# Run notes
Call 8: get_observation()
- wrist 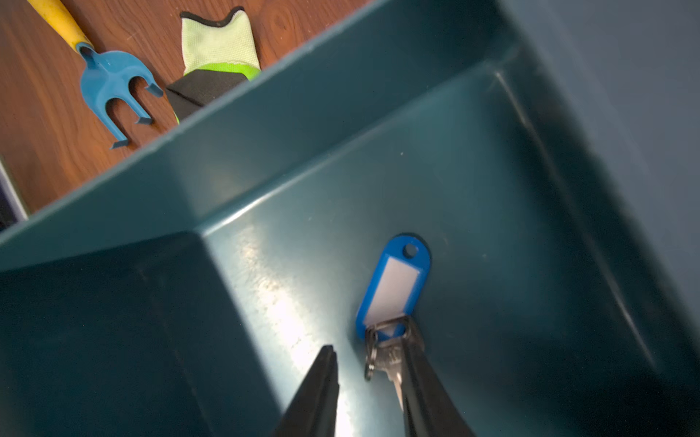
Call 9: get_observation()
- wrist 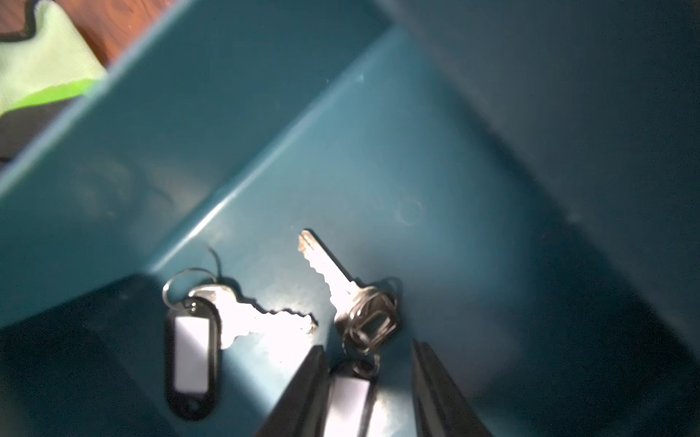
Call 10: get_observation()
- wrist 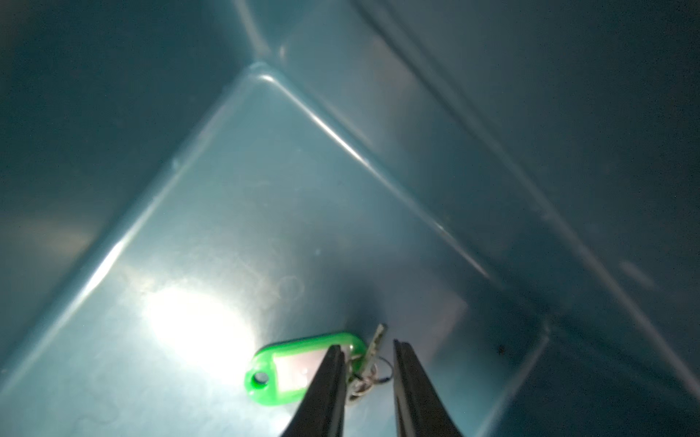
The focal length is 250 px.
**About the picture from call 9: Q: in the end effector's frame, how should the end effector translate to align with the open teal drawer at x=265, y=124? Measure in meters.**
left 0.037, up 0.076

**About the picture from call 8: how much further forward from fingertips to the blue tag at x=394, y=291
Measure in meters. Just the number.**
0.023

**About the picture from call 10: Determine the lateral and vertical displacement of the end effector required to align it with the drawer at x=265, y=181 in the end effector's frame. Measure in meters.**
left 0.039, up 0.055

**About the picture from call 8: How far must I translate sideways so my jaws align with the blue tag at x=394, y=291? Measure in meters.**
right 0.016

